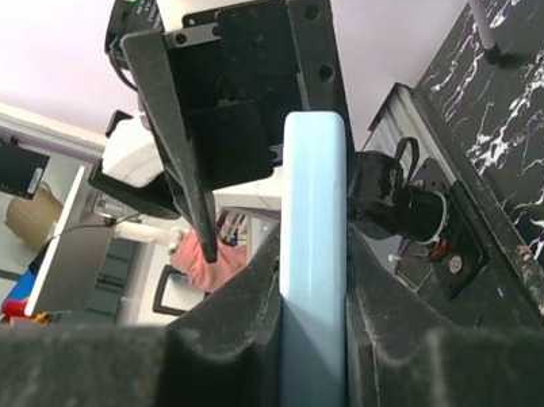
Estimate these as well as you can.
(1) What depth does the camera see the case at (313, 240) at? (Unit: centimeters) Roughly is fine.
Solution: 10 cm
(2) How far is point (157, 308) from me, looking through this camera? (Unit: centimeters) Roughly is fine.
Solution: 217 cm
(3) Is point (3, 204) more in the foreground than point (454, 254)? Yes or no?
Solution: no
(4) How far does the camera sit from point (249, 144)? (Unit: centimeters) Roughly is fine.
Solution: 29 cm
